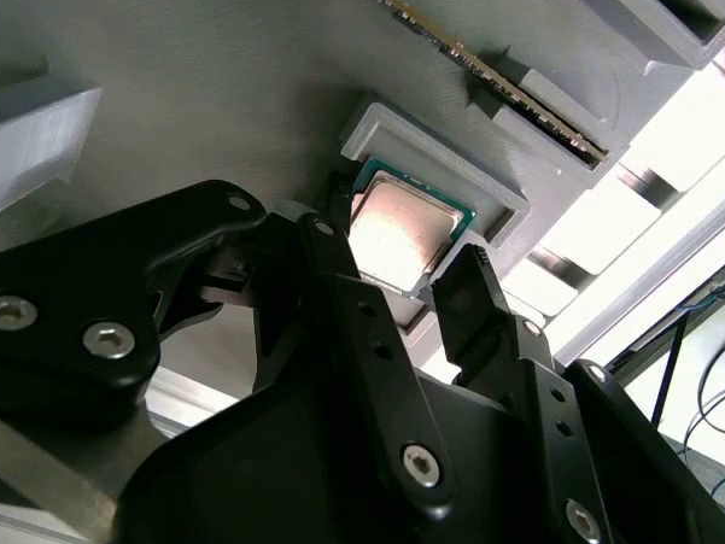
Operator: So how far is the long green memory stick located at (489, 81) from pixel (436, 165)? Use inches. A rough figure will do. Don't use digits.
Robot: one inch
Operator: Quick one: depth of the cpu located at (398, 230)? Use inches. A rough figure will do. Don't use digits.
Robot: six inches
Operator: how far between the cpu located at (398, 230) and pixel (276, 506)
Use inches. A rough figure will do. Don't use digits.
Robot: four inches
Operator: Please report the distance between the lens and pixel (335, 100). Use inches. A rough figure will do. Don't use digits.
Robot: five inches
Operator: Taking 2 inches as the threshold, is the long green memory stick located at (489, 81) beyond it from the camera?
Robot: yes
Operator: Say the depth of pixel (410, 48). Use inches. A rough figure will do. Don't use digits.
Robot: five inches
